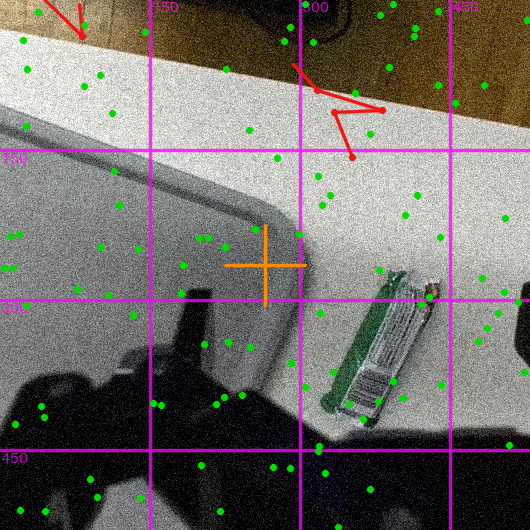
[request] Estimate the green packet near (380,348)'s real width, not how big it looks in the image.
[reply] Around 4.2 cm
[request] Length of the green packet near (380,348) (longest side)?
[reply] Around 13.1 cm
